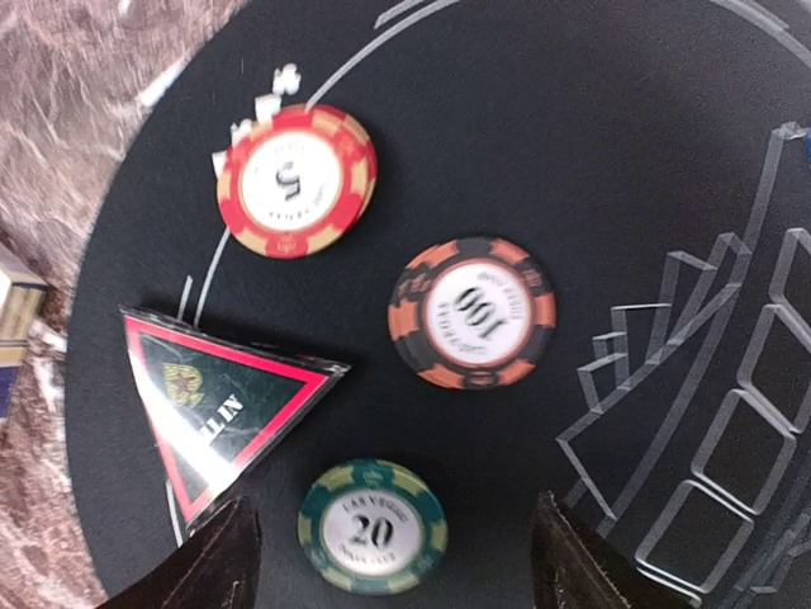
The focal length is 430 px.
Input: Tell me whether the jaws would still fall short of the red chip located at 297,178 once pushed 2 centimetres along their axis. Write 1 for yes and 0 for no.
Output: 1
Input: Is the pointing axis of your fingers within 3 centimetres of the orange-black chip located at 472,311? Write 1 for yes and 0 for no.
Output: 0
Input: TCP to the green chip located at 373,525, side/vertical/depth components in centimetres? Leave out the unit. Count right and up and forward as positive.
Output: (-0.6, -1.0, 0.7)
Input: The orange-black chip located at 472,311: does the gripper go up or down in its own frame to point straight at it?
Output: up
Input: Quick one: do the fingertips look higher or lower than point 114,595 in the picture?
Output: higher
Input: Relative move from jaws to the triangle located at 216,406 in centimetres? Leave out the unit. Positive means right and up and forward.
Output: (-4.8, 1.7, 2.2)
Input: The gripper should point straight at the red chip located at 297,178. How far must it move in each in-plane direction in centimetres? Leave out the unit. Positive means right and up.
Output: (-2.5, 7.1)
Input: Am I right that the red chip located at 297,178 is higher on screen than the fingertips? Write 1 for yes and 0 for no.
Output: 1
